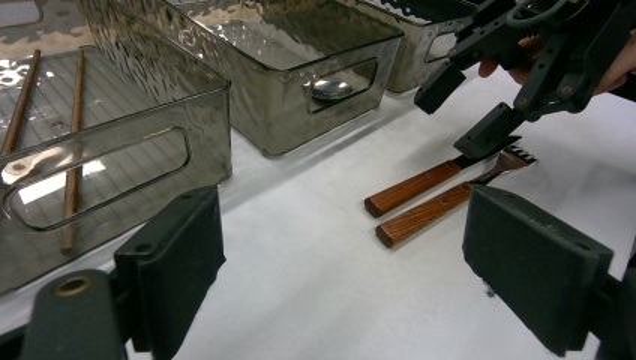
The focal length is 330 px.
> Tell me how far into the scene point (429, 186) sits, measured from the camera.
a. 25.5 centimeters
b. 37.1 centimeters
a
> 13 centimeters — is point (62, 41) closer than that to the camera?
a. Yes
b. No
b
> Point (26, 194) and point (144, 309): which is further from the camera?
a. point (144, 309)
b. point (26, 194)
b
